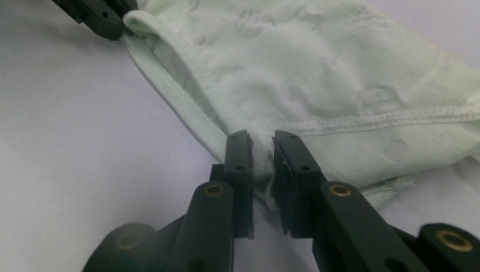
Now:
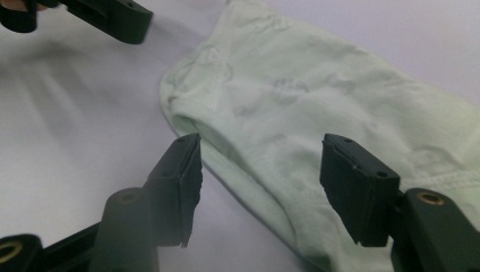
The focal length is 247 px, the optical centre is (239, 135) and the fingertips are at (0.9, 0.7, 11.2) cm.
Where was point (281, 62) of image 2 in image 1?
out of view
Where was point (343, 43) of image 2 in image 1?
out of view
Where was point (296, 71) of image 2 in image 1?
[265, 2]
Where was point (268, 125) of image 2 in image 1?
[228, 56]
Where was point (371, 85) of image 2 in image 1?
[340, 20]
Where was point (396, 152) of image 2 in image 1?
[348, 89]
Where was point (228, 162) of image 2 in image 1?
[182, 91]
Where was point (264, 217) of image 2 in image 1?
[210, 146]
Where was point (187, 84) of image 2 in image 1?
[151, 9]
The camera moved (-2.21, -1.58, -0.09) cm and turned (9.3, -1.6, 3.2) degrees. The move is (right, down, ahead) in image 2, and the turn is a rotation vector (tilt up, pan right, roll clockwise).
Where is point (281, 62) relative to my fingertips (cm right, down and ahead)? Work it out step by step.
Match in image 1: out of view, so can't triangulate
Depth ≈ 16.8 cm
Right of the camera = (x − centre x) × depth ÷ focal length = (281 − 239) × 16.8 ÷ 247 = 2.9 cm
Down from the camera = (y − centre y) × depth ÷ focal length = (62 − 135) × 16.8 ÷ 247 = -5.0 cm
From the fingertips = (right, down, depth) − fingertips = (2.9, -5.0, 16.8) − (0.9, 0.7, 11.2) = (2.0, -5.7, 5.6) cm
Between the fingers? no
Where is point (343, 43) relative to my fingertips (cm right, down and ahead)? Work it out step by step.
Match in image 1: out of view, so can't triangulate
Depth ≈ 15.8 cm
Right of the camera = (x − centre x) × depth ÷ focal length = (343 − 239) × 15.8 ÷ 247 = 6.7 cm
Down from the camera = (y − centre y) × depth ÷ focal length = (43 − 135) × 15.8 ÷ 247 = -5.9 cm
From the fingertips = (right, down, depth) − fingertips = (6.7, -5.9, 15.8) − (0.9, 0.7, 11.2) = (5.8, -6.6, 4.6) cm
Between the fingers? no
